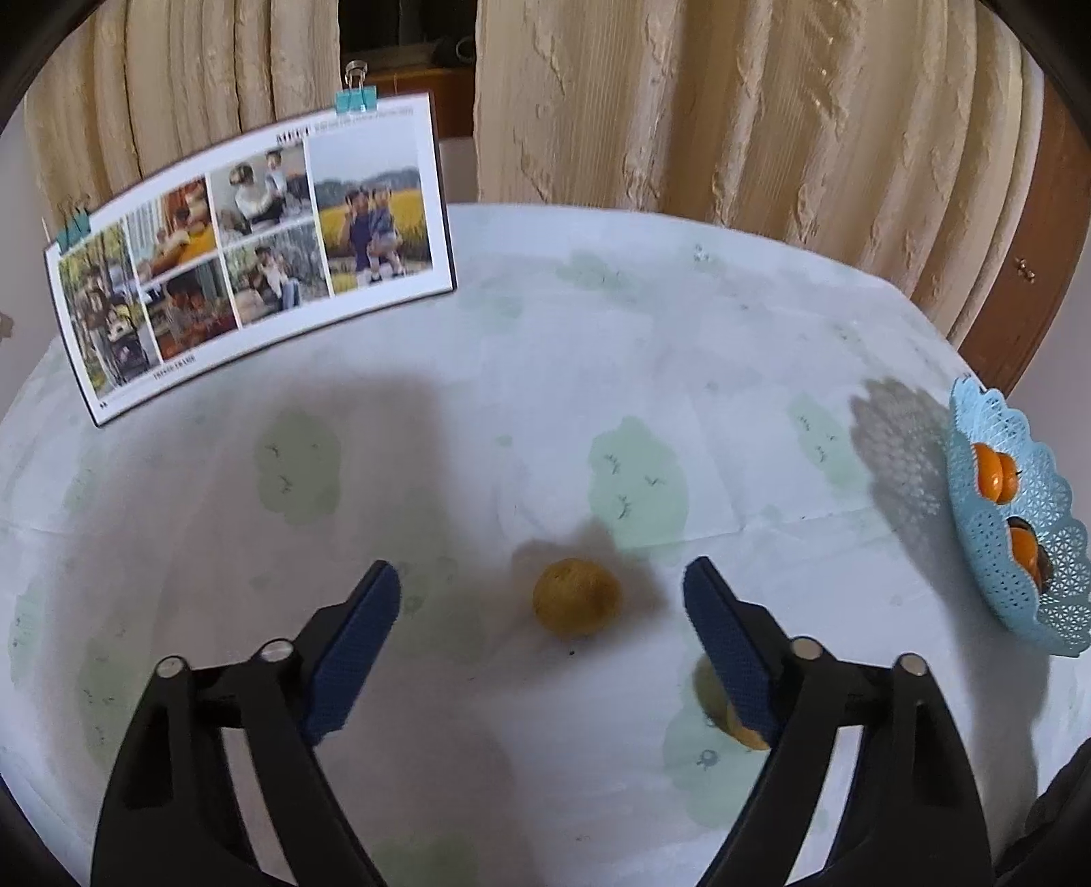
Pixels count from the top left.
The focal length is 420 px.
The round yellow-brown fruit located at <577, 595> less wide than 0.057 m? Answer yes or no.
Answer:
yes
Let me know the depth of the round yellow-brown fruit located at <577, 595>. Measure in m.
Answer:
0.123
